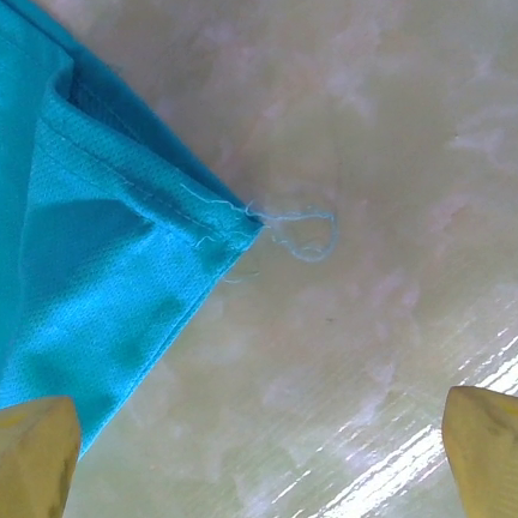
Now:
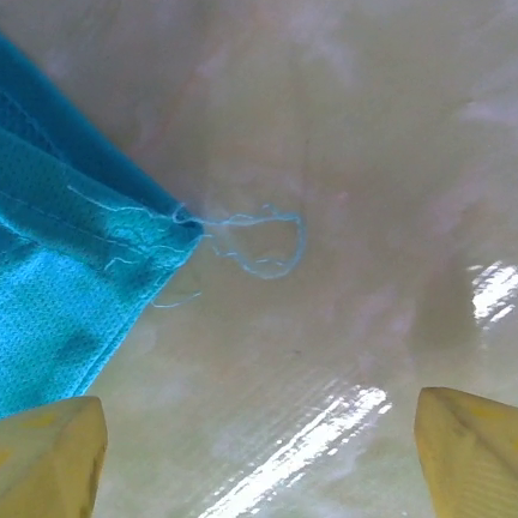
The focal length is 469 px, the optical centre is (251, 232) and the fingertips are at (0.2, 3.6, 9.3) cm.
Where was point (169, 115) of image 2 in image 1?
[242, 143]
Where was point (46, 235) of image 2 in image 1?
[161, 218]
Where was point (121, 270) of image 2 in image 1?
[207, 247]
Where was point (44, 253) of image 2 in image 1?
[158, 231]
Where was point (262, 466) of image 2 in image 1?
[300, 414]
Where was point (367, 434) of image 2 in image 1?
[383, 388]
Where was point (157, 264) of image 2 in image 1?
[231, 246]
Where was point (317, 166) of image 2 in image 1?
[346, 180]
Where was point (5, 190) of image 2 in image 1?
[139, 185]
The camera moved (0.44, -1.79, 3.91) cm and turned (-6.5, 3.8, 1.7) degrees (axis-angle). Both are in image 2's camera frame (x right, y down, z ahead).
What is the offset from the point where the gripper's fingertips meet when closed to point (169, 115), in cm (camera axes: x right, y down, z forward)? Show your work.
In image 1: (242, 143)
Lens distortion: small
Without the rotation = (242, 143) rotated by (6.5, -3.8, -1.7) degrees = (207, 87)
Disparity in x = 207 - 169 = 38 px
Pixels from centre = 207 - 251 = -44 px
Depth = (focal length × move right - pixels from centre × move ahead) / disparity = (469 × 0.44 - (-44) × 3.91) / 38 = (206.36 - (-172.04)) / 38 = 378.4 / 38 = 10.0 cm
Right of the camera = (x - centre x) × depth / focal length = (169 - 251) × 10.0 / 469 = -1.7 cm
Down from the camera = (y - centre y) × depth / focal length = (115 - 232) × 10.0 / 469 = -2.5 cm
From the fingertips = (right, down, depth) - fingertips = (-1.7, -2.5, 10.0) - (0.2, 3.6, 9.3) = (-1.9, -6.1, 0.7) cm
Would the fingertips close on that exact spot? no
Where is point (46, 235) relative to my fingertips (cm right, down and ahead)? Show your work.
In image 1: (161, 218)
Lens distortion: small
Without the rotation = (161, 218) rotated by (6.5, -3.8, -1.7) degrees = (126, 167)
Disparity in x = 126 - 46 = 80 px
Pixels from centre = 126 - 251 = -125 px
Depth = (focal length × move right - pixels from centre × move ahead) / disparity = (469 × 0.44 - (-125) × 3.91) / 80 = (206.36 - (-488.75)) / 80 = 695.11 / 80 = 8.7 cm
Right of the camera = (x - centre x) × depth / focal length = (46 - 251) × 8.7 / 469 = -3.8 cm
Down from the camera = (y - centre y) × depth / focal length = (235 - 232) × 8.7 / 469 = 0.1 cm
From the fingertips = (right, down, depth) - fingertips = (-3.8, 0.1, 8.7) - (0.2, 3.6, 9.3) = (-4.0, -3.5, -0.6) cm
Would the fingertips close on that exact spot? no
